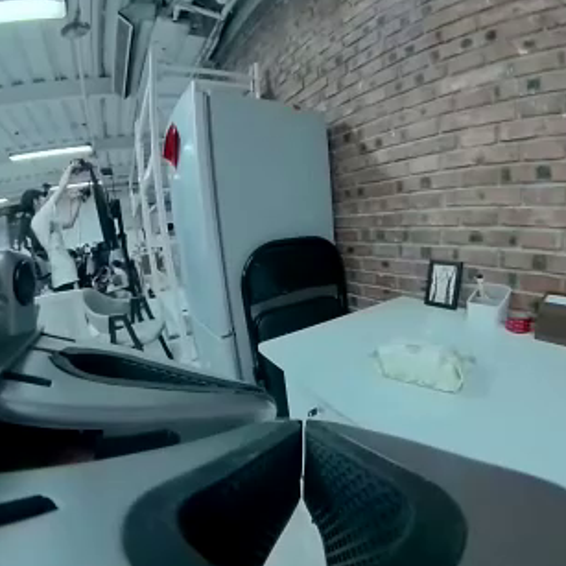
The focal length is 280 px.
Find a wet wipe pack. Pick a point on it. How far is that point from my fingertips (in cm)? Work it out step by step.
Where the fingertips would meet: at (292, 420), depth ≈ 10.7 cm
Wet wipe pack: at (424, 364), depth ≈ 44.2 cm
Ahead = object depth − fingertip depth = 44.2 − 10.7 = 33.5 cm
Right of the fingertips ≈ 20.2 cm
Down from the fingertips ≈ 7.3 cm
Distance = √(ahead² + right² + down²) = √(33.5² + 20.2² + 7.3²) = 39.8 cm
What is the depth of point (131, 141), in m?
3.540
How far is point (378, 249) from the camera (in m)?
1.068
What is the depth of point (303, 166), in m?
1.008
